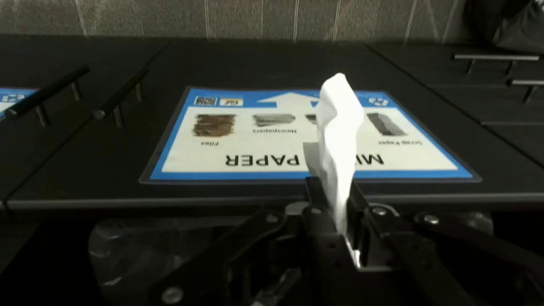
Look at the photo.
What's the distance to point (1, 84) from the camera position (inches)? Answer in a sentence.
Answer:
The depth of point (1, 84) is 16.7 inches.
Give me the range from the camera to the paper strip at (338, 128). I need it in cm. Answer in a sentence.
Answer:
The paper strip at (338, 128) is at a depth of 15.0 centimetres.
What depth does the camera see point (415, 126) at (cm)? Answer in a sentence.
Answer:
Point (415, 126) lies at roughly 36.3 centimetres from the camera.
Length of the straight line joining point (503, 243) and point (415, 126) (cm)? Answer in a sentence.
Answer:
Measured point to point, point (503, 243) and point (415, 126) are 27.9 centimetres apart.
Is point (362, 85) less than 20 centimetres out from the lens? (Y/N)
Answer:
N
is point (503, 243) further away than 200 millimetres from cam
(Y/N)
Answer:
N
